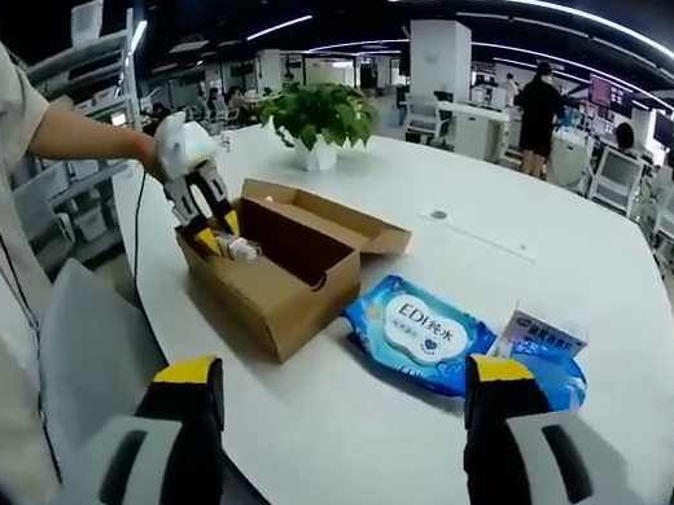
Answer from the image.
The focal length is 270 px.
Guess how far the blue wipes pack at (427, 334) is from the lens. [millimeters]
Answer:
around 302 millimeters
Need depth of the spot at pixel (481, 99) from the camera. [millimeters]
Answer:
around 4256 millimeters
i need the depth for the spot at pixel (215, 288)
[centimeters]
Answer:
around 36.5 centimeters
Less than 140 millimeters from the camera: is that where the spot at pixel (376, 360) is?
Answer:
no
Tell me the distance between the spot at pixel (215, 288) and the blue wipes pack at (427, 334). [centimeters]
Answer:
around 29.1 centimeters
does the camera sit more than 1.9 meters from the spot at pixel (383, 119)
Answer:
yes
